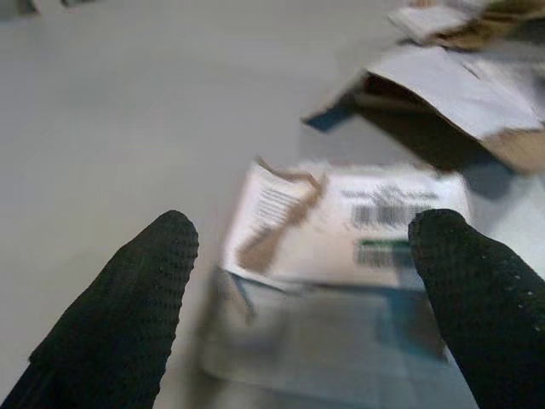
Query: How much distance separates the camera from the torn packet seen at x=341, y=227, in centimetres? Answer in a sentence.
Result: Seen from the camera, the torn packet seen at x=341, y=227 lies at a depth of 14cm.
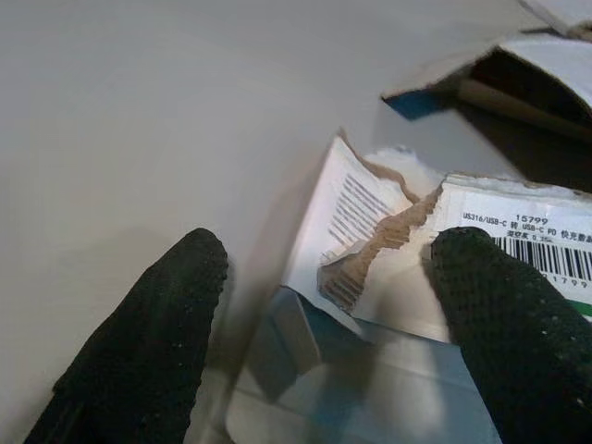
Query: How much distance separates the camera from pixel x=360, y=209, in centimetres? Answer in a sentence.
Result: Seen from the camera, pixel x=360, y=209 lies at a depth of 13cm.
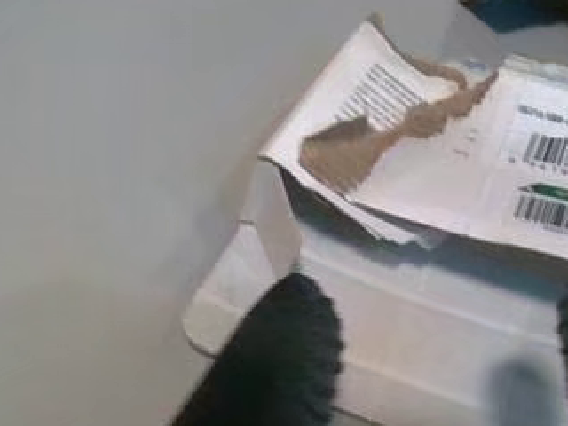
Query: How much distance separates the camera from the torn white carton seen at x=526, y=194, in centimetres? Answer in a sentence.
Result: Seen from the camera, the torn white carton seen at x=526, y=194 lies at a depth of 15cm.
